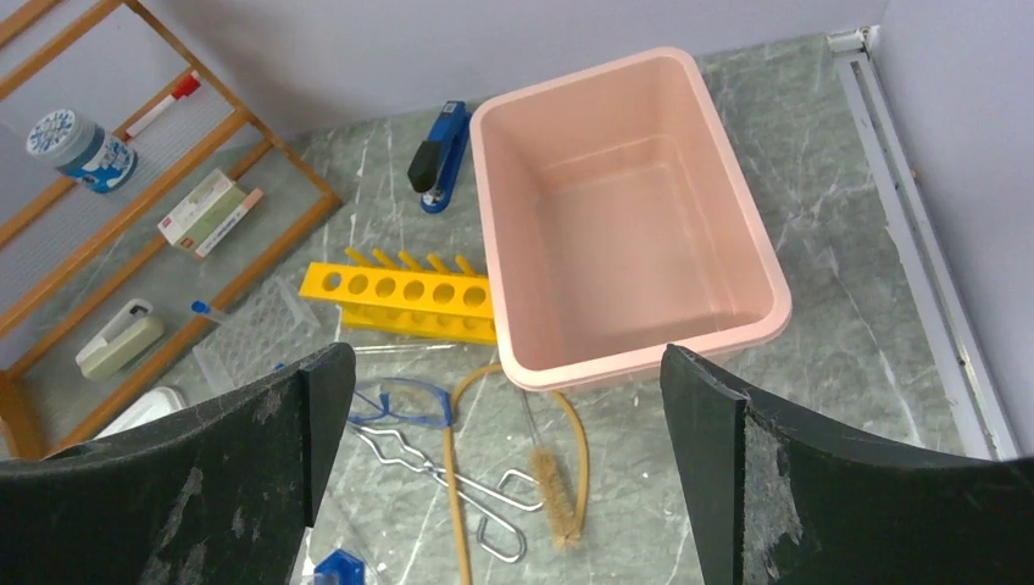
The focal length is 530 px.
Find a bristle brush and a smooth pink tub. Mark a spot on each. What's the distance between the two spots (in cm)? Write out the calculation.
Bristle brush: pixel (559, 494), depth: about 47.8 cm
Smooth pink tub: pixel (744, 232), depth: about 40.3 cm
Difference in the image plane: about 26.7 cm
Depth difference = 47.8 - 40.3 = 7.5 cm
Total distance = sqrt(difference in the image plane^2 + depth difference^2) = sqrt(26.7^2 + 7.5^2) = 27.7 cm
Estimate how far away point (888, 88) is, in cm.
60.7
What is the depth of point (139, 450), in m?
0.074
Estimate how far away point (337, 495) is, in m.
0.545
